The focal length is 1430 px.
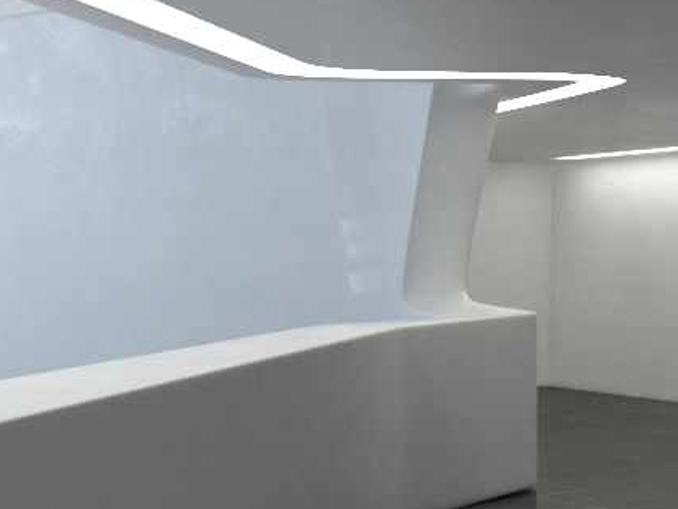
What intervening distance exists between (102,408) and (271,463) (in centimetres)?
247

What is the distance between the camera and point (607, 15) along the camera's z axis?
363 inches

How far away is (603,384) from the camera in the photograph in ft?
76.1

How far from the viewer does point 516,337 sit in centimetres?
1354

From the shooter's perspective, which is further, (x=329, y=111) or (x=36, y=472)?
(x=329, y=111)

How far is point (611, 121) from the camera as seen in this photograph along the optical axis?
16.8 meters

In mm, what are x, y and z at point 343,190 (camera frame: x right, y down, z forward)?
(68, -784, 17670)

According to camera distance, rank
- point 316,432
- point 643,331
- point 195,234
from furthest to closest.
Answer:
1. point 643,331
2. point 195,234
3. point 316,432

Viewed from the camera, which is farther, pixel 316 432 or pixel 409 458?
pixel 409 458

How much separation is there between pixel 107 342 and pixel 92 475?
14.2 metres

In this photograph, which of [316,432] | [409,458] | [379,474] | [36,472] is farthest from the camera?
[409,458]

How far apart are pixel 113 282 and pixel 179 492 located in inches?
518

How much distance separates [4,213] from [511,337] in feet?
34.2

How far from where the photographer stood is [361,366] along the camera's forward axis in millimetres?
10849

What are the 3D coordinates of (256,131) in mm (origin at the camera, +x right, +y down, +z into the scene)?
(-1052, -1601, 18730)

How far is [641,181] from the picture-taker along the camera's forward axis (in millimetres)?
22351

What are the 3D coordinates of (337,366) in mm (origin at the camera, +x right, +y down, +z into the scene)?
(-6, 792, 10180)

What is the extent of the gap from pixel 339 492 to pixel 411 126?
5683 mm

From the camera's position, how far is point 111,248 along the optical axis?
20244 millimetres

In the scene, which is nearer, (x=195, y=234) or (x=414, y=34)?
(x=414, y=34)

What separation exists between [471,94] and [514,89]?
0.71 m

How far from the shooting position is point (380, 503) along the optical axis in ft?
37.6

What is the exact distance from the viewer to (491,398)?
521 inches
